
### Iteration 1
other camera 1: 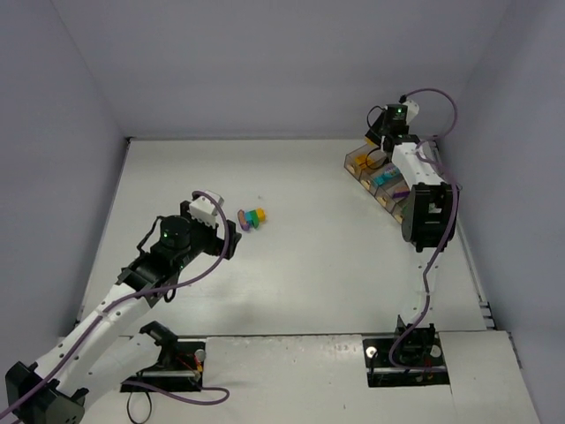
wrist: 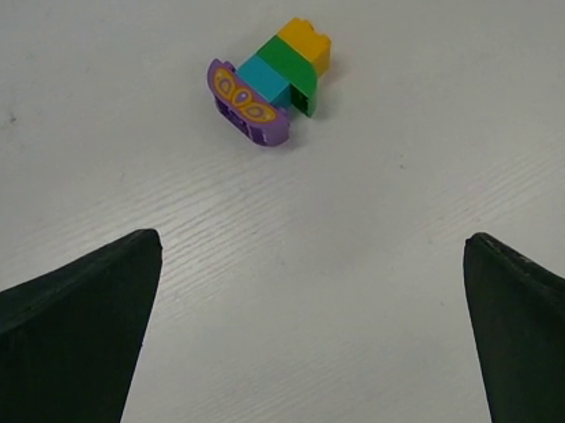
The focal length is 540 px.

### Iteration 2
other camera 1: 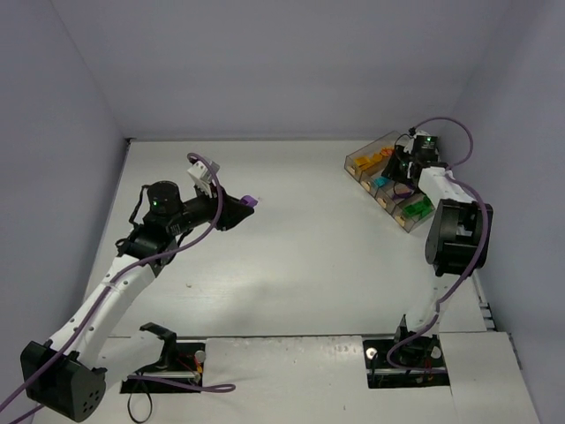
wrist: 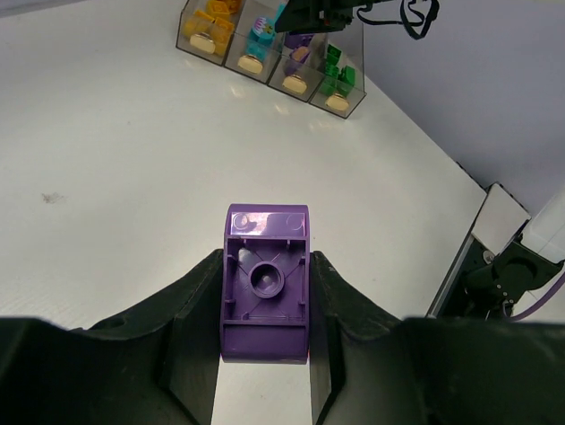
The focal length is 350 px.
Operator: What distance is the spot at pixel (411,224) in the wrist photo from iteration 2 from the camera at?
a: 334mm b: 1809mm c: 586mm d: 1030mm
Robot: c
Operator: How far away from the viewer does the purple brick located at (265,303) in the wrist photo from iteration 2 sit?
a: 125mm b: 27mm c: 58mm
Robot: a
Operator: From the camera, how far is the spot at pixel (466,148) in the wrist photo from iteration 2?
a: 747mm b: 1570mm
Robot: a
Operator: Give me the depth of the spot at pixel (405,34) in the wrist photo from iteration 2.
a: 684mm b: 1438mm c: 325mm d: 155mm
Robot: a
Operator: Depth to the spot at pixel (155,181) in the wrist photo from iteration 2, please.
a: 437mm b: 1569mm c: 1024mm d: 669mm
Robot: a
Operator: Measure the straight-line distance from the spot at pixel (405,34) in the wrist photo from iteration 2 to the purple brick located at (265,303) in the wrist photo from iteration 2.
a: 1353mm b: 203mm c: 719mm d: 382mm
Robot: c
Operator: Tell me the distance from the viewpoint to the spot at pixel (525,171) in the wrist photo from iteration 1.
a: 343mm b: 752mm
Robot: a
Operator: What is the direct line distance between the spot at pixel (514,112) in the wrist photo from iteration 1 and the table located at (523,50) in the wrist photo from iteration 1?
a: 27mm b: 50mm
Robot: b
